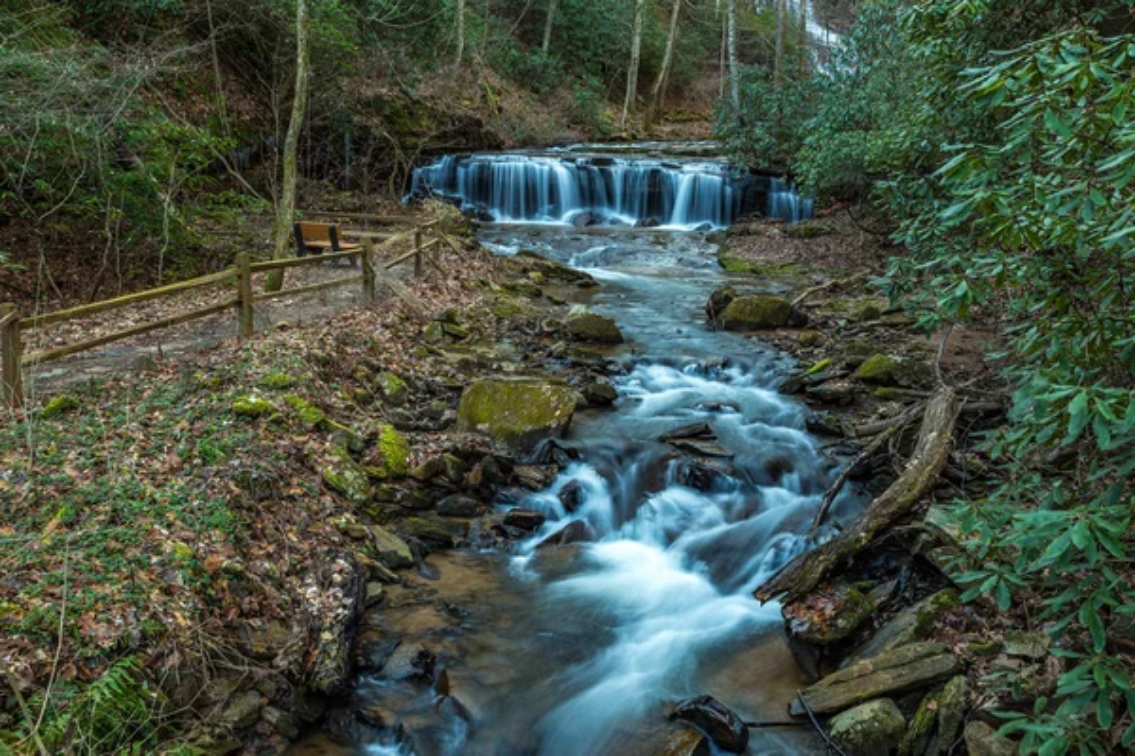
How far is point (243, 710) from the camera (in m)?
4.54
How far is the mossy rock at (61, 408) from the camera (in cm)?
665.0
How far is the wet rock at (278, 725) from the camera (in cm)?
465.6
